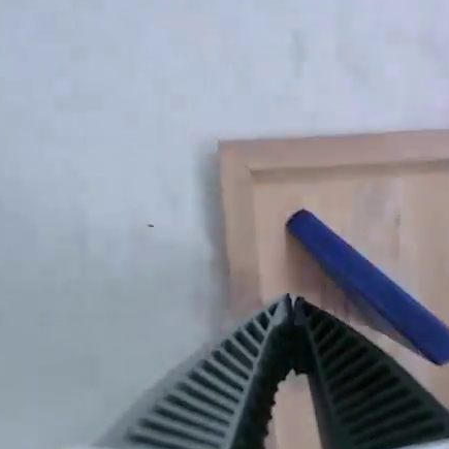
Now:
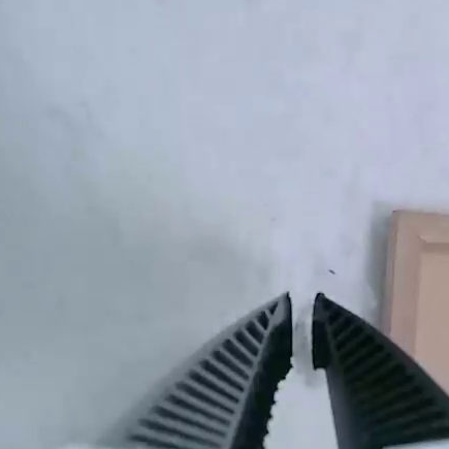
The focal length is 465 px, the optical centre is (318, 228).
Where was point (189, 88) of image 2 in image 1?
out of view
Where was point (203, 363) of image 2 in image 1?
on the gripper
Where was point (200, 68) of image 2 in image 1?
out of view
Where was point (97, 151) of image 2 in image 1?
out of view
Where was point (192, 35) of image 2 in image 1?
out of view
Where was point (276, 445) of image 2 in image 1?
hidden
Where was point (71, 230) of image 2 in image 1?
out of view
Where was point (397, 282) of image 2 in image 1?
[228, 220]
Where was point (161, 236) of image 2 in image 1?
out of view
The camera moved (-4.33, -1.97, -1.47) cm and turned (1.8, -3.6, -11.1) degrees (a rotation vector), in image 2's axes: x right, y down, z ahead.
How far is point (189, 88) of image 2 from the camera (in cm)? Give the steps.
In image 1: out of view, so can't triangulate
Estimated depth ≈ 15.7 cm
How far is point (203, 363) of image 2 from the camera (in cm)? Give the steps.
In image 1: it moves with the camera, so can't triangulate
Estimated depth ≈ 9.8 cm
